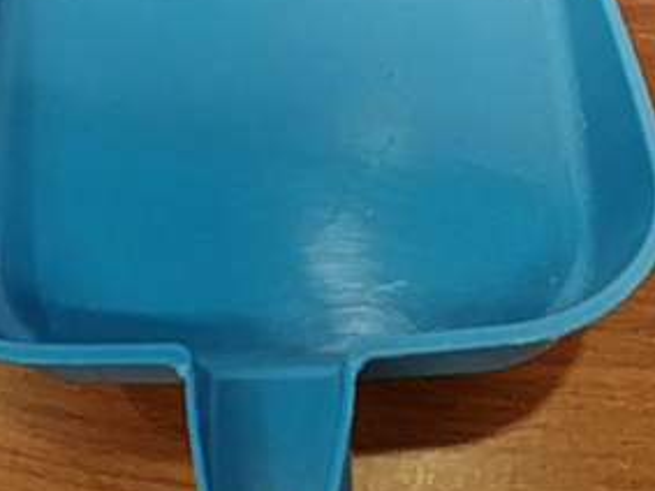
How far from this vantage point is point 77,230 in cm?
13.1

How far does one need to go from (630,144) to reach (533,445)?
0.177ft

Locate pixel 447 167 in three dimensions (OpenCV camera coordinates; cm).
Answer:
(2.2, -1.4, 13.9)

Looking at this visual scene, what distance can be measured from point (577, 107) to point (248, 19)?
0.066 m

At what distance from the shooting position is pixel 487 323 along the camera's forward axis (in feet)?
0.419

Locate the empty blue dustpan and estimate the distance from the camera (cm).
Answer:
[285,116], 14.2 cm

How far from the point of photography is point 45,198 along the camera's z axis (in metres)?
0.132

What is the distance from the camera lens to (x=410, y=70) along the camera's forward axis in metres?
0.146

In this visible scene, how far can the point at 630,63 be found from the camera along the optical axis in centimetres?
12.3

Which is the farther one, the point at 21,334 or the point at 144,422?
the point at 144,422

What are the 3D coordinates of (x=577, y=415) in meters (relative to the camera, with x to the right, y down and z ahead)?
(0.045, 0.031, 0.135)

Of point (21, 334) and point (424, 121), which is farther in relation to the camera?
point (424, 121)

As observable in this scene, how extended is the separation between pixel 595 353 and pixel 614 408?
0.43 inches

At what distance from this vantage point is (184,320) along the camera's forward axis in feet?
0.416

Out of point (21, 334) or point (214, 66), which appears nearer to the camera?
point (21, 334)

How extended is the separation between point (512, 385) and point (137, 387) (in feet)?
0.221

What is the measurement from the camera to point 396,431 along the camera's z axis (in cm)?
13.5

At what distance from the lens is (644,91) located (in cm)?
11.9
